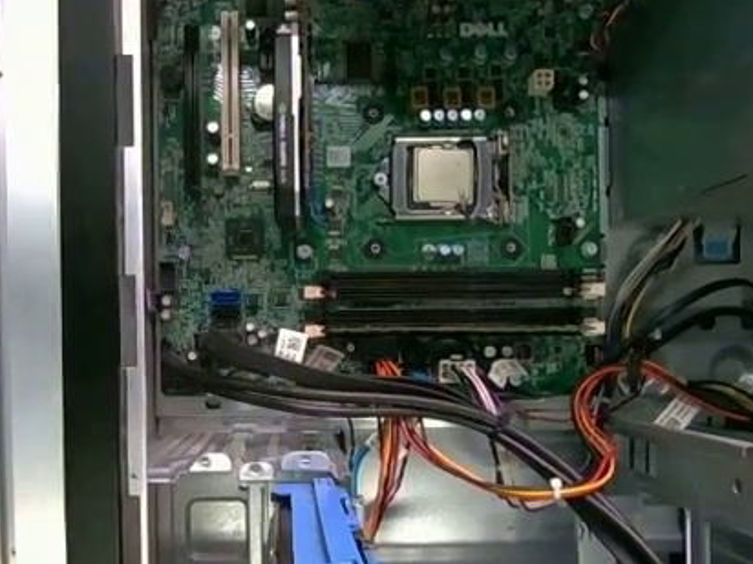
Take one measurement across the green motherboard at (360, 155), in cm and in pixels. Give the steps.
Real span ≈ 24.5 cm
Edge pixels: (154, 155), (598, 155)
Apparent span = 598 - 154 = 444 px
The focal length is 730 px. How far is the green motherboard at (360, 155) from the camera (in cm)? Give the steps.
Depth = focal length · real span / apparent span = 730 · 24.5 / 444 = 40.3 cm
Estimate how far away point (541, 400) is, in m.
0.400
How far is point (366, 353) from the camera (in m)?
0.390
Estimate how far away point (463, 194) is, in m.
0.391
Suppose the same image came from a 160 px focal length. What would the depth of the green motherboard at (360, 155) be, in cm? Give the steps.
Depth = focal length · real span / apparent span = 160 · 24.5 / 444 = 8.8 cm
